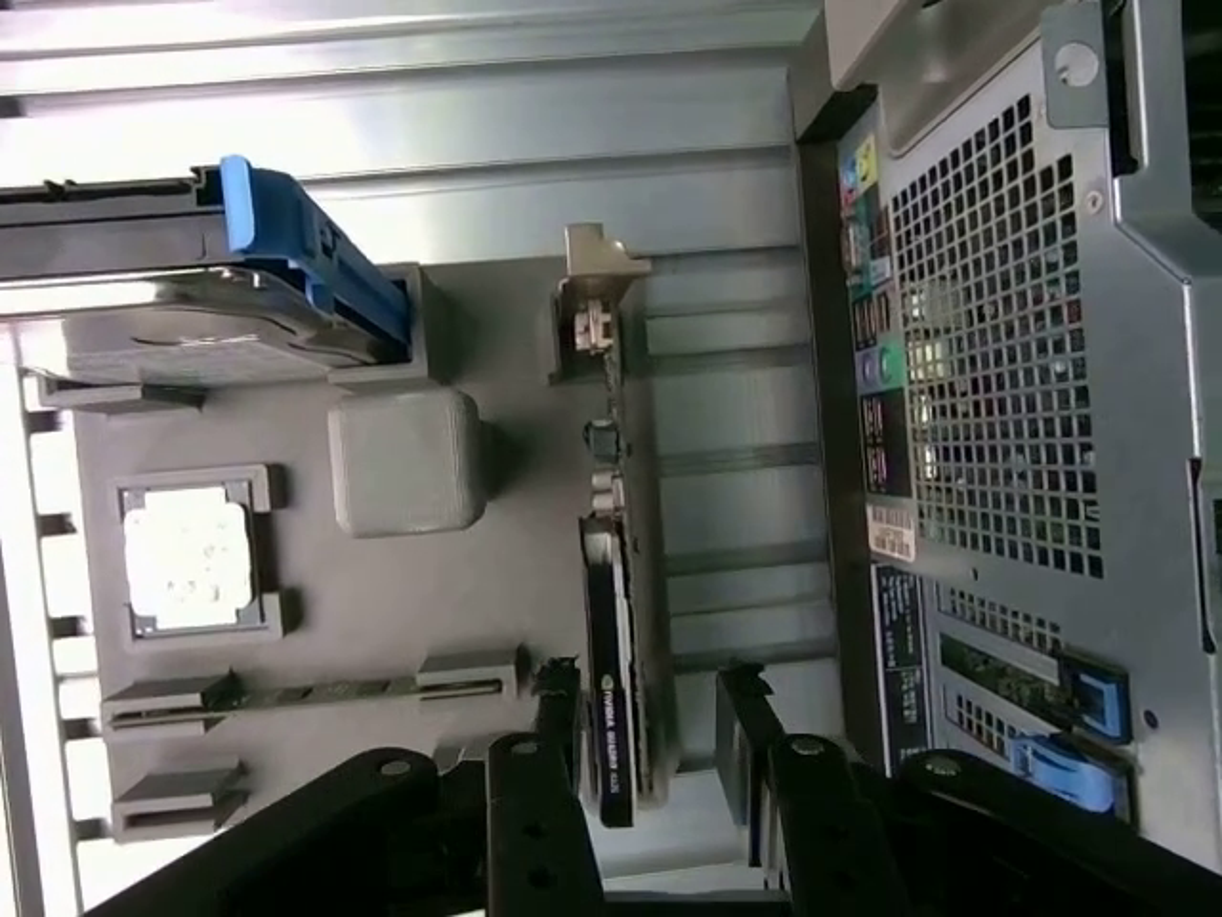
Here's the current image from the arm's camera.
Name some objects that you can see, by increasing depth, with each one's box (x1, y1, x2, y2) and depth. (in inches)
hard drive: [0, 157, 411, 388], 5.5 in
gray rounded block: [328, 388, 487, 539], 5.9 in
gray metal computer case: [790, 0, 1222, 869], 7.1 in

